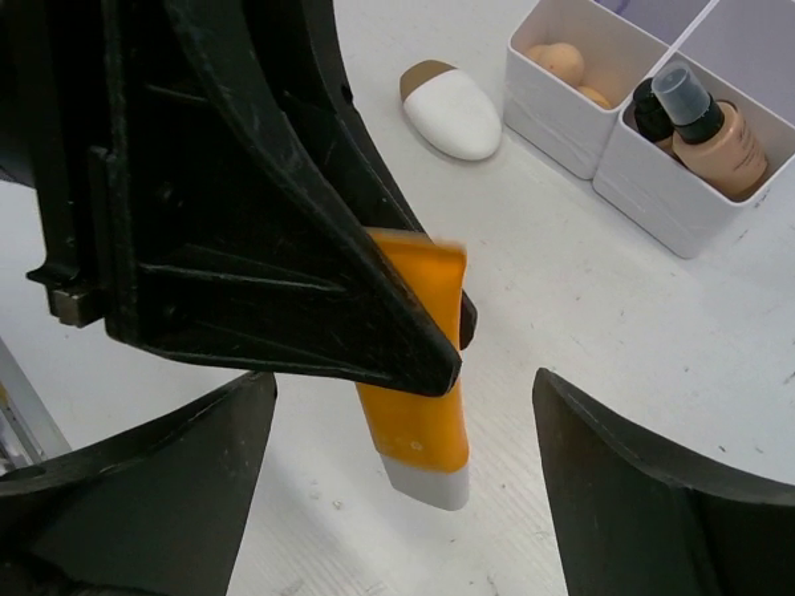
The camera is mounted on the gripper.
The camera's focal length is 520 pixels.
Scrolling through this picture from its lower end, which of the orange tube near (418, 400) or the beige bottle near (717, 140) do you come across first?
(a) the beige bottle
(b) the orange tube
(b)
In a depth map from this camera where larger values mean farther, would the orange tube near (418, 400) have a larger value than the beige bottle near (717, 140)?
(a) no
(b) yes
(a)
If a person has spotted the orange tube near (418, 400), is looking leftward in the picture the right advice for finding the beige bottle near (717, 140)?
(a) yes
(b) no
(b)
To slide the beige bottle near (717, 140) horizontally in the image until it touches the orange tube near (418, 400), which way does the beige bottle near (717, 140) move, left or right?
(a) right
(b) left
(b)
